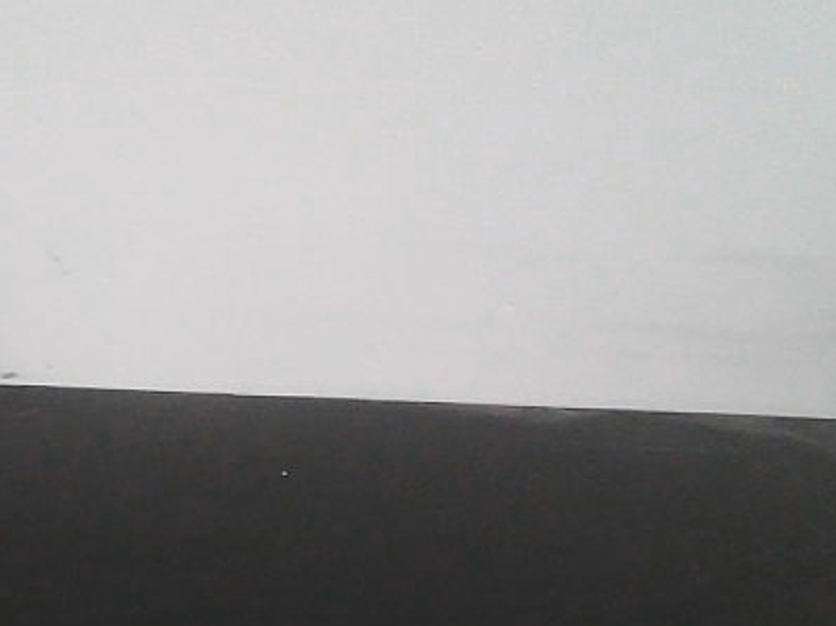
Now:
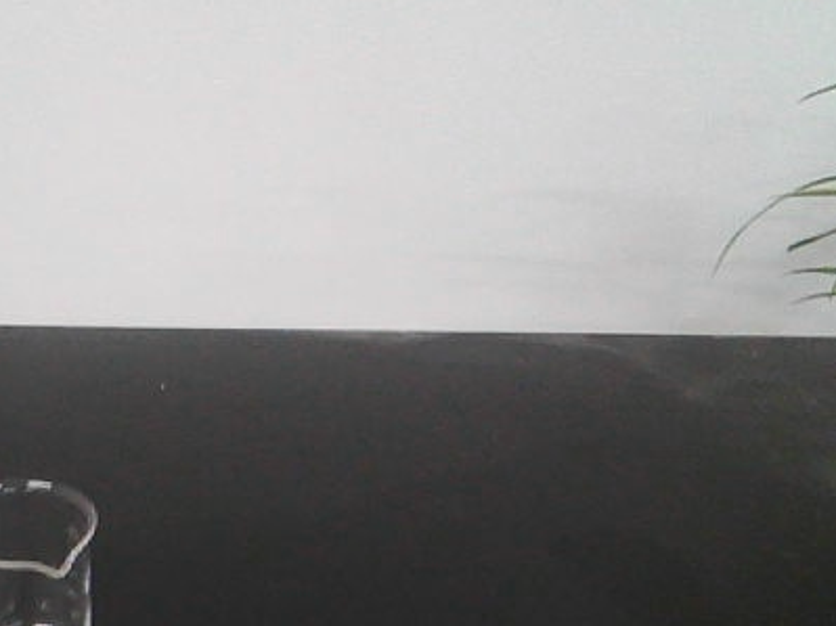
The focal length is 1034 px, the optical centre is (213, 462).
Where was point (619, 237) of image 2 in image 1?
[818, 309]
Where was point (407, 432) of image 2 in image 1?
[575, 542]
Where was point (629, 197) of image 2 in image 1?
[835, 264]
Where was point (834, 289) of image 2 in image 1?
out of view
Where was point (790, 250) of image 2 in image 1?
out of view
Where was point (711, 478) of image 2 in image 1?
out of view
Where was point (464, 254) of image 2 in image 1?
[633, 323]
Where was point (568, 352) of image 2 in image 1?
[753, 440]
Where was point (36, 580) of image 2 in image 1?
out of view
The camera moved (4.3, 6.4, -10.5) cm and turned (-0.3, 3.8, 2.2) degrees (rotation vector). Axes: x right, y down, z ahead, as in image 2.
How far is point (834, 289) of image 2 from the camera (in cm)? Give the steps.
In image 1: out of view, so can't triangulate
Depth ≈ 100.8 cm
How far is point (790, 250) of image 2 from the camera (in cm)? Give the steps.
In image 1: out of view, so can't triangulate
Depth ≈ 97.9 cm
